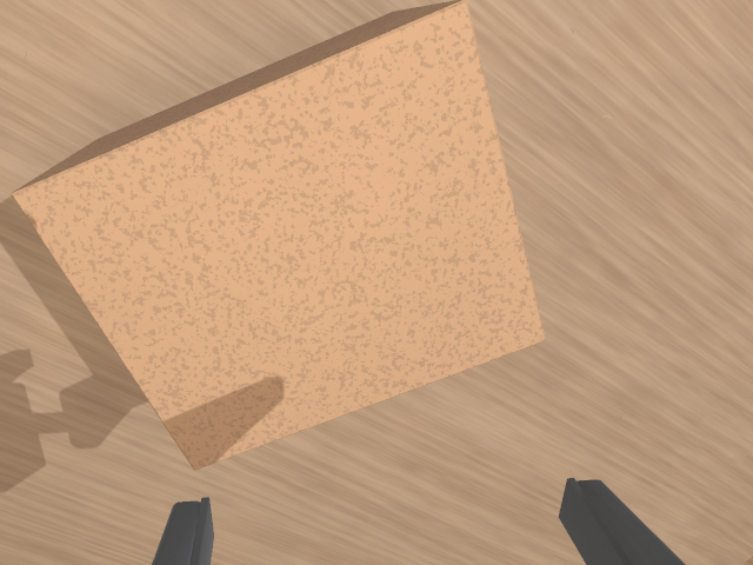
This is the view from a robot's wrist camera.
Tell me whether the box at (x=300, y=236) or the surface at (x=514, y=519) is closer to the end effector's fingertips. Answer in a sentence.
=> The box is the nearer one.
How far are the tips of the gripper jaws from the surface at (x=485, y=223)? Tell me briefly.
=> 10.3 cm, roughly.
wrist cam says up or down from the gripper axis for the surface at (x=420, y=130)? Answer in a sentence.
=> Shift up, then it points at the surface at (x=420, y=130).
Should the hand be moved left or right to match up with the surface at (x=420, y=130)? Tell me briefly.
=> Right.
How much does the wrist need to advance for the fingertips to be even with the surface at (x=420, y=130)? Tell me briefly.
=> Roughly 8.8 cm ahead of the tips.
